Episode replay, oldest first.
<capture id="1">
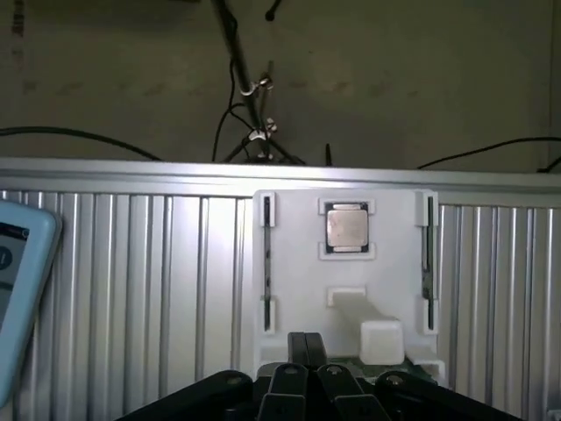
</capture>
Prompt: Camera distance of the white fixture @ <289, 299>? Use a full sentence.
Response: The white fixture @ <289, 299> appears at a camera distance of 368 millimeters.

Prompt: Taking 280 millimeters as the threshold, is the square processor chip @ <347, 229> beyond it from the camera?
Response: Yes.

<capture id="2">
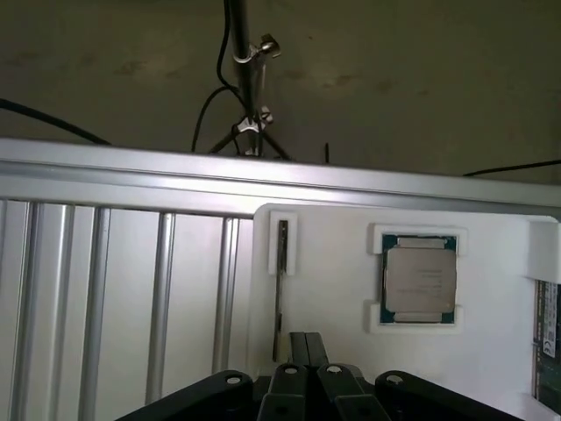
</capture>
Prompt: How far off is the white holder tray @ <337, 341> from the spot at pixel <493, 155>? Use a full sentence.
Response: Measured in 3D, the distance from the spot at pixel <493, 155> to the white holder tray @ <337, 341> is 1154 millimeters.

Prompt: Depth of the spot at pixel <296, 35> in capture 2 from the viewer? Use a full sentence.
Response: From where the picture was taken, the spot at pixel <296, 35> in capture 2 is about 1095 millimeters away.

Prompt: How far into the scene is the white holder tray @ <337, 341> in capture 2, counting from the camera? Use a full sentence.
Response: The white holder tray @ <337, 341> in capture 2 is at a depth of 209 millimeters.

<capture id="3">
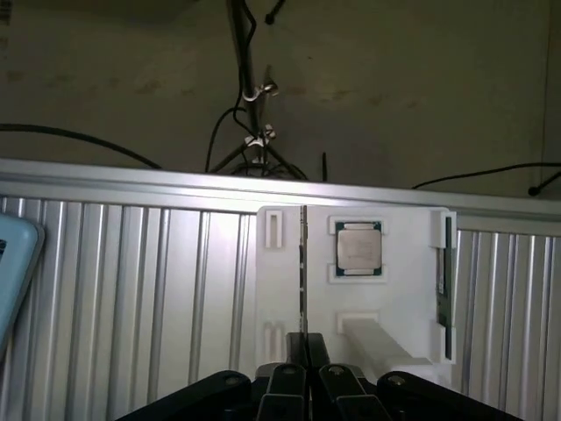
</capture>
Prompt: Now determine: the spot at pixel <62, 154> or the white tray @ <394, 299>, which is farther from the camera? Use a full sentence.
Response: Of the spot at pixel <62, 154> and the white tray @ <394, 299>, the one with the larger depth is the spot at pixel <62, 154>.

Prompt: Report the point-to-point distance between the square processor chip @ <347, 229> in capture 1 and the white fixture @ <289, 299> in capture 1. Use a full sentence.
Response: The vector from the square processor chip @ <347, 229> in capture 1 to the white fixture @ <289, 299> in capture 1 has a length of 97 millimeters.

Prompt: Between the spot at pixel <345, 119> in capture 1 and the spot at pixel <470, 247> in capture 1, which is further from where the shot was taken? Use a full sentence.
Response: Comparing how far the spot at pixel <470, 247> in capture 1 and the spot at pixel <345, 119> in capture 1 are from the camera, the farther is the spot at pixel <345, 119> in capture 1.

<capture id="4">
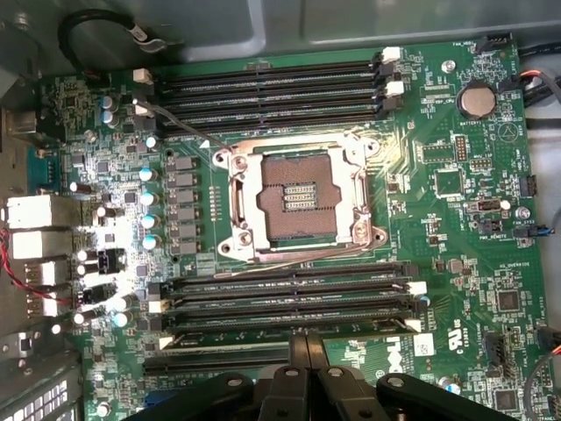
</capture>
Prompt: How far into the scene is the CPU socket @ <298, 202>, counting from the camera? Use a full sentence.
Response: The range from the camera to the CPU socket @ <298, 202> is 213 millimeters.

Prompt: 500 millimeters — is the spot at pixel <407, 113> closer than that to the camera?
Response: Yes.

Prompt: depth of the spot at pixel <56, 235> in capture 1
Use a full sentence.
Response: The spot at pixel <56, 235> in capture 1 lies at roughly 356 millimeters from the camera.

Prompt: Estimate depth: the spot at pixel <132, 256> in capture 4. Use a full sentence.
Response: Measured from the camera, the spot at pixel <132, 256> in capture 4 is 216 millimeters away.

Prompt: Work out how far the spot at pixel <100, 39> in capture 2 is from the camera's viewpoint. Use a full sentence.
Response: The estimated depth of the spot at pixel <100, 39> in capture 2 from the camera is 1056 millimeters.

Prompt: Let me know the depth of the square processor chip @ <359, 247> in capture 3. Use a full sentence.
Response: Seen from the camera, the square processor chip @ <359, 247> in capture 3 lies at a depth of 330 millimeters.

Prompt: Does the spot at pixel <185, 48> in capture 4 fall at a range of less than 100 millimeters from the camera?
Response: No.

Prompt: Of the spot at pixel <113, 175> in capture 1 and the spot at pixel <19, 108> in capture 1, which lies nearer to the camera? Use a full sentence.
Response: In the comparison between the spot at pixel <113, 175> in capture 1 and the spot at pixel <19, 108> in capture 1, the closer to the camera is the spot at pixel <113, 175> in capture 1.

